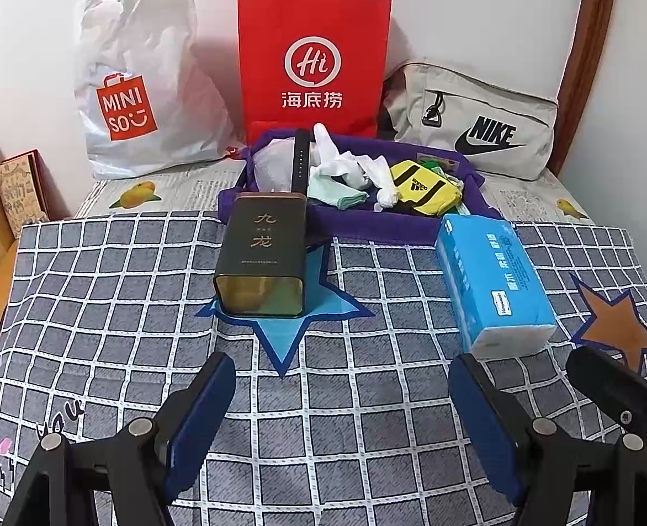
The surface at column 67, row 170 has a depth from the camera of twenty-five inches.
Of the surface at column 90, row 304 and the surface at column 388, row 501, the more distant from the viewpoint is the surface at column 90, row 304.
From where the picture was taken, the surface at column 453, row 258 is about thirteen inches away.
